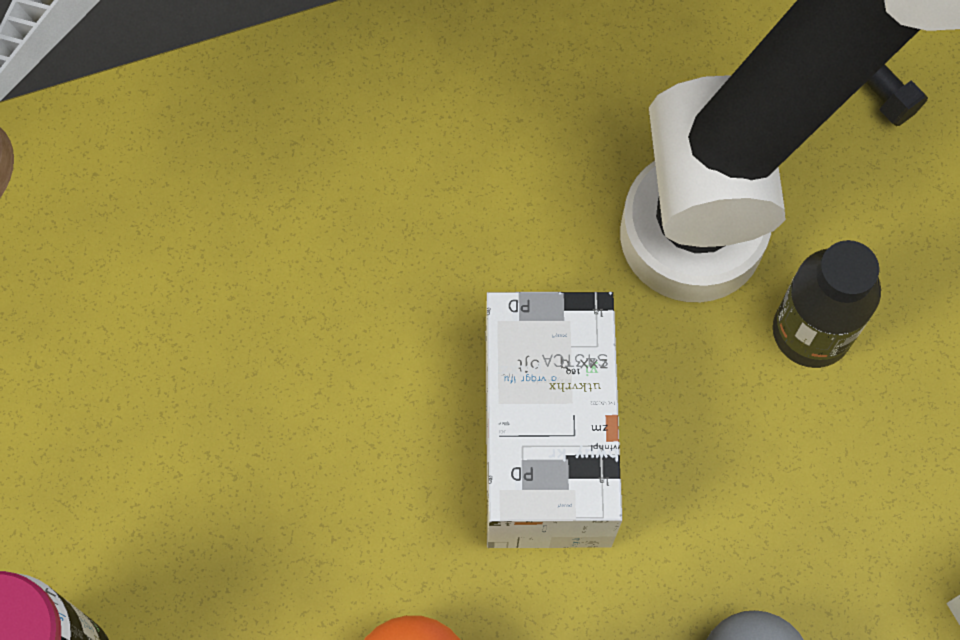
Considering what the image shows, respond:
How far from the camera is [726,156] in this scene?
810 millimetres

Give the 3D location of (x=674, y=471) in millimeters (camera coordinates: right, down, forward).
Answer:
(108, 84, 908)

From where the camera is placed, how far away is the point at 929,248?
95.4 centimetres

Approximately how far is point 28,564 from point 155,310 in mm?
158

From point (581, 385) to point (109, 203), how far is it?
30.8cm

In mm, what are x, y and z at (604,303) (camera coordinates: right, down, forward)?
(66, -9, 869)

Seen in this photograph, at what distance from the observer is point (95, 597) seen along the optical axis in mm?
881

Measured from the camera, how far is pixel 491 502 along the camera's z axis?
0.832m

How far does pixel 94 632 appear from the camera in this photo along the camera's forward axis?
82.7 cm

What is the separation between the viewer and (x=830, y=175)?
97.0 cm

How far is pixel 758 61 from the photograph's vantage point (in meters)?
0.761

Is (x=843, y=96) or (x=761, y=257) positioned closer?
(x=843, y=96)

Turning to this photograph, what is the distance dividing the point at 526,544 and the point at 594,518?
0.066 meters

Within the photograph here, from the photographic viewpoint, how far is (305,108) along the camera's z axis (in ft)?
3.221

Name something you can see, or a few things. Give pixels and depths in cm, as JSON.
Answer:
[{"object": "box", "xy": [552, 420], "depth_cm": 84.7}]

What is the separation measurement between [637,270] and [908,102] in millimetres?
190

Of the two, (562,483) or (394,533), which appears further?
(394,533)

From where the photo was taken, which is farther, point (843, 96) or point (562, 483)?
point (562, 483)
